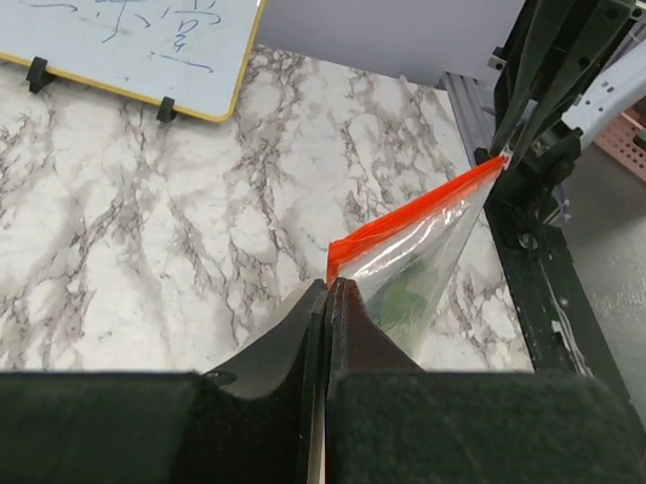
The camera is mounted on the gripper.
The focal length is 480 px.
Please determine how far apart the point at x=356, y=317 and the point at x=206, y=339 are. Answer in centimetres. about 37.7cm
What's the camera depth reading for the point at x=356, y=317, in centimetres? about 10.7cm
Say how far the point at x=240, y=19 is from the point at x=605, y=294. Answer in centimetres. about 62.3cm
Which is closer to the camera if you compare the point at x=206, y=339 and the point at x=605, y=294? the point at x=206, y=339
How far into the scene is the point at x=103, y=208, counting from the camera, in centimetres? about 51.2cm
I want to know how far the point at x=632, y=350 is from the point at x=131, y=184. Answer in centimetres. about 65.4cm
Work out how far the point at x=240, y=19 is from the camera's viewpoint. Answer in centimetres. about 61.3cm
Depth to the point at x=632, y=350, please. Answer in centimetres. about 59.6cm
